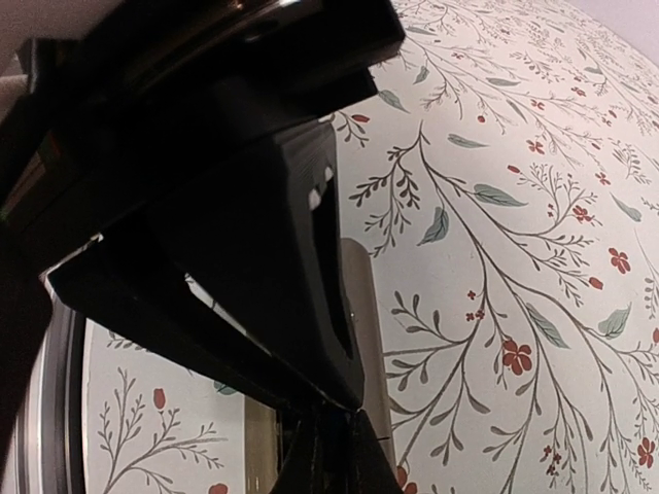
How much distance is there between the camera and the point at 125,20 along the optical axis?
0.114 ft

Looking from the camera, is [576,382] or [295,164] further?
[576,382]

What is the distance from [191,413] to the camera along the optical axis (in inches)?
4.62

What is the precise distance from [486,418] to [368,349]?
55mm

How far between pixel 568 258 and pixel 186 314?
0.18 m

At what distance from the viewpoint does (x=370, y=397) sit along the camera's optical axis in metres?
0.11

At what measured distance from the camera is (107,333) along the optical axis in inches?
5.28

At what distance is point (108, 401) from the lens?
0.384 feet

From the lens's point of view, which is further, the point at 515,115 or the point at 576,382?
the point at 515,115

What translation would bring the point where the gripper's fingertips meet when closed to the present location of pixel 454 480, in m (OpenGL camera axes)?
(0.043, -0.033, -0.009)

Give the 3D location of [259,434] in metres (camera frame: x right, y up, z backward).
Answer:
(-0.024, -0.063, -0.104)

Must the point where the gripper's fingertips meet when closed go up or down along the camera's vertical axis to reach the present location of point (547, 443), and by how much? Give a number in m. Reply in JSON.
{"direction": "down", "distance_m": 0.027}

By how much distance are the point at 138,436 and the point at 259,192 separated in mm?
126

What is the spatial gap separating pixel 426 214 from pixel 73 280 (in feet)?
0.50

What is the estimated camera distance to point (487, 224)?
0.544ft

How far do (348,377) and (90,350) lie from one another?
124 millimetres

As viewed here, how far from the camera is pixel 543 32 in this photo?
342 mm

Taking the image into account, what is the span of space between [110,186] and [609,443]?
0.19 meters

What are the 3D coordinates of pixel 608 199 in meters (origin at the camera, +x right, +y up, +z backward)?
(0.179, 0.029, -0.177)

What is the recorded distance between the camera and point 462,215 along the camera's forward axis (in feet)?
0.55

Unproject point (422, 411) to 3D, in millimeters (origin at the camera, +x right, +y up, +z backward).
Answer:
(34, -62, -118)

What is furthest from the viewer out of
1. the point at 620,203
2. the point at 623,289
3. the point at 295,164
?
the point at 620,203

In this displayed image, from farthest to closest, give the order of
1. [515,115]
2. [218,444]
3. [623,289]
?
1. [515,115]
2. [623,289]
3. [218,444]

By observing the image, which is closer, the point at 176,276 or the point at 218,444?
the point at 176,276

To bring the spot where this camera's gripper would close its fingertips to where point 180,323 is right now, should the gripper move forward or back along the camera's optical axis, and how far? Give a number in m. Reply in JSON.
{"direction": "back", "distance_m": 0.032}

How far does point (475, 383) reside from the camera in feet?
0.40

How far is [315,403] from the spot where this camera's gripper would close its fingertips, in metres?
0.009
